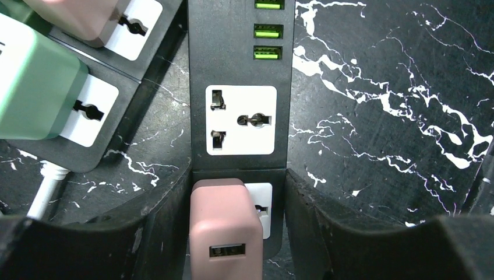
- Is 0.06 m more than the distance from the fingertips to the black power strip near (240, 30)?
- No.
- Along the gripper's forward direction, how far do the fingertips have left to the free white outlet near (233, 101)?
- Something like 0.008 m.
